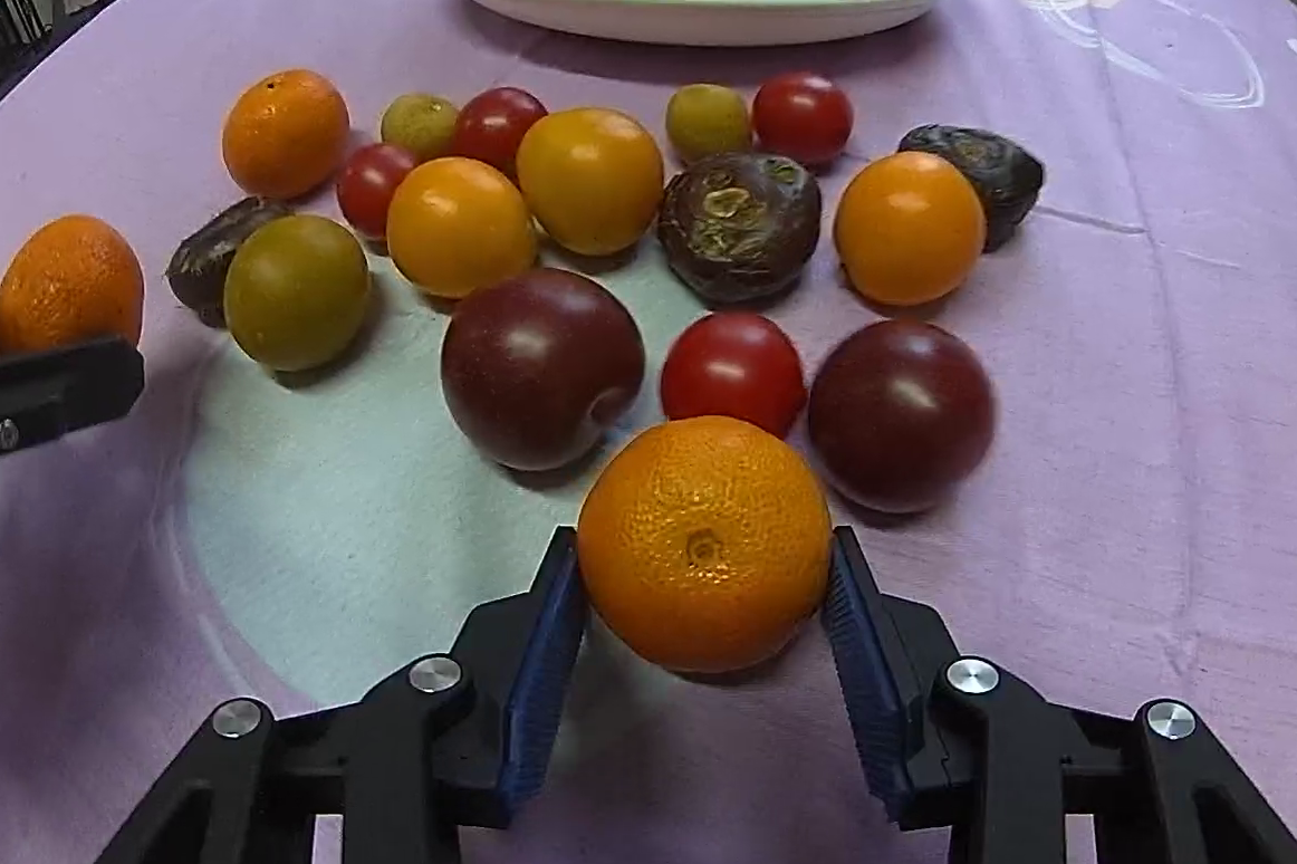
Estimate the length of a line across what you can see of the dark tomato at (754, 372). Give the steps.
True size: about 2.8 cm
Edge pixels: (666, 358), (804, 381)
Size in pixels = sqrt((804 - 666)^2 + (381 - 358)^2) = 140 px
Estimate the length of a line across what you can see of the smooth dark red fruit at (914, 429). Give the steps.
True size: about 3.5 cm
Edge pixels: (834, 349), (964, 478)
Size in pixels = sqrt((964 - 834)^2 + (478 - 349)^2) = 183 px
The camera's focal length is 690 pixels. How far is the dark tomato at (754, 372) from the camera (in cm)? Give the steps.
Distance = focal length * true size / size in pixels = 690 * 2.8 / 140 = 13.8 cm
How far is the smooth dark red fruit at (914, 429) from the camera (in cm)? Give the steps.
Distance = focal length * true size / size in pixels = 690 * 3.5 / 183 = 13.2 cm
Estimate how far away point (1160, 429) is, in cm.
15.3
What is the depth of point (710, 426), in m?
0.113
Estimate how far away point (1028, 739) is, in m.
0.062
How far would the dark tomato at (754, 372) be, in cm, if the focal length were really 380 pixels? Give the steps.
Distance = focal length * true size / size in pixels = 380 * 2.8 / 140 = 7.6 cm
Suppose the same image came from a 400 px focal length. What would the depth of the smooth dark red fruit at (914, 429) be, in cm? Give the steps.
Distance = focal length * true size / size in pixels = 400 * 3.5 / 183 = 7.7 cm
